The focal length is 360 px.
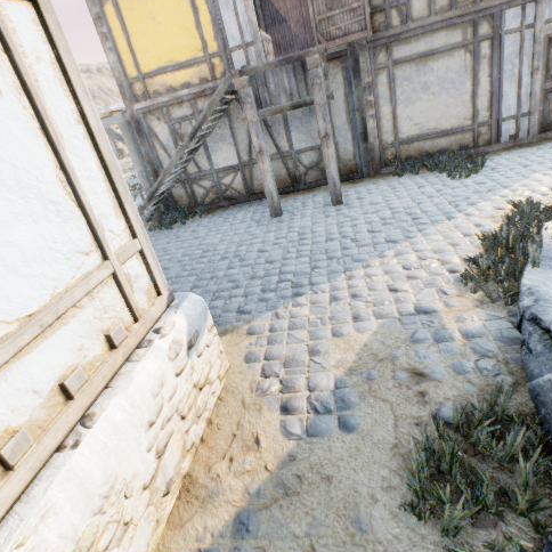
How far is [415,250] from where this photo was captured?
539cm

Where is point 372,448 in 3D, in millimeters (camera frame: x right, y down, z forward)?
(720, 1294, 2784)

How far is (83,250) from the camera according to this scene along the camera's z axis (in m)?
2.52

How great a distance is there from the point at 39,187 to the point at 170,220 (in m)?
7.49

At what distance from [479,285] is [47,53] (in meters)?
4.40

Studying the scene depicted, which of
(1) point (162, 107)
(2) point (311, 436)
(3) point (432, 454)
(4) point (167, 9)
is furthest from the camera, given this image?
(1) point (162, 107)

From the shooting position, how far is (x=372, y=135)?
906cm

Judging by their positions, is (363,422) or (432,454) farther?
(363,422)

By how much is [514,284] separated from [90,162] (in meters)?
4.40

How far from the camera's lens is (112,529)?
2.14 metres

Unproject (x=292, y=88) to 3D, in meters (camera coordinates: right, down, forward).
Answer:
(0.32, -3.68, 7.11)

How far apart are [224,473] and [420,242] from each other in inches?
168

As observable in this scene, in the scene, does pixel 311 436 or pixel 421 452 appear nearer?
pixel 421 452

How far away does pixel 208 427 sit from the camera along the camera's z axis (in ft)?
10.9

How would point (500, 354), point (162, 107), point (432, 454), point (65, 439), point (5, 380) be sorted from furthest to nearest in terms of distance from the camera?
point (162, 107), point (500, 354), point (432, 454), point (65, 439), point (5, 380)

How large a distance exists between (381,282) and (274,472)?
2.84 meters

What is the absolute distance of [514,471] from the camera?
243 centimetres

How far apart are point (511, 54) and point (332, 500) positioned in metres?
9.66

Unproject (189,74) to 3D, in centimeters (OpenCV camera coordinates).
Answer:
(-211, -493, 879)

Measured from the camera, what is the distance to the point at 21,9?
2.23m

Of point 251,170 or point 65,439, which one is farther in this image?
point 251,170

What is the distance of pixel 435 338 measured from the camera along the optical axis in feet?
12.1

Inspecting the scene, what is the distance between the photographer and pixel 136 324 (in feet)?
9.64
